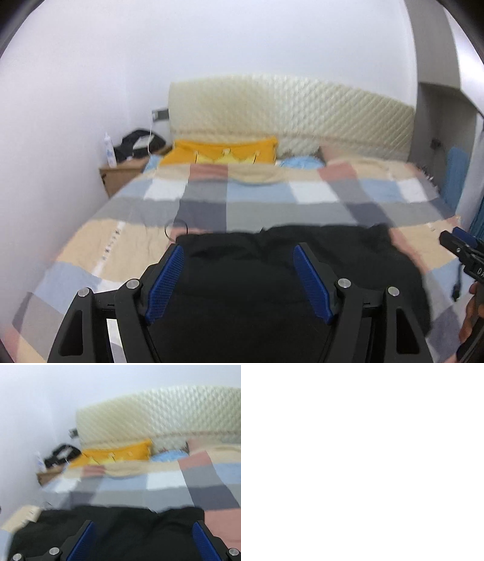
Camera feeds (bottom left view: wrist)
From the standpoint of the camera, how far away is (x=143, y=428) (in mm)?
1083

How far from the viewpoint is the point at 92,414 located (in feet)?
4.013

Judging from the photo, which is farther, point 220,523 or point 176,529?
point 220,523

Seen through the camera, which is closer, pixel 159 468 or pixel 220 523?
pixel 220 523

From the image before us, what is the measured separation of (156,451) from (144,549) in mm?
955

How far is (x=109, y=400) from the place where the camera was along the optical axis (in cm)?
112.8

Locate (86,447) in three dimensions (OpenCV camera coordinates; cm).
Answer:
(-32.6, -15.2, 134.5)

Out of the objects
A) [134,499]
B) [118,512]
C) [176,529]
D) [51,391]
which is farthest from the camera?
[51,391]

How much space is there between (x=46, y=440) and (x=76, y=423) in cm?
49.7

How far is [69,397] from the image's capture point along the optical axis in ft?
4.448

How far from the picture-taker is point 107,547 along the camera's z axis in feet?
0.693

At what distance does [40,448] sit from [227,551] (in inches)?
67.46

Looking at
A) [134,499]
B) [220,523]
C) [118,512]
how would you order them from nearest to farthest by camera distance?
[118,512], [220,523], [134,499]

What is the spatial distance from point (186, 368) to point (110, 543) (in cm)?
120.8

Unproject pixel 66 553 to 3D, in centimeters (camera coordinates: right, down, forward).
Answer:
(-3.5, 5.2, 7.0)

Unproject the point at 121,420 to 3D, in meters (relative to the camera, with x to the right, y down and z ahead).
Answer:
(0.003, -0.345, 1.134)

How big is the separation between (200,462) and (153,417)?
0.516 meters

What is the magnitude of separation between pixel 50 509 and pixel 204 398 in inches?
43.00

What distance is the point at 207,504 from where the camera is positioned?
43.6 centimetres

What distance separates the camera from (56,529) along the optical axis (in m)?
0.275

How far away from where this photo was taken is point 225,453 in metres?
0.639

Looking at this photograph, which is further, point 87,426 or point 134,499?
point 87,426

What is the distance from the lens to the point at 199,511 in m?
0.278
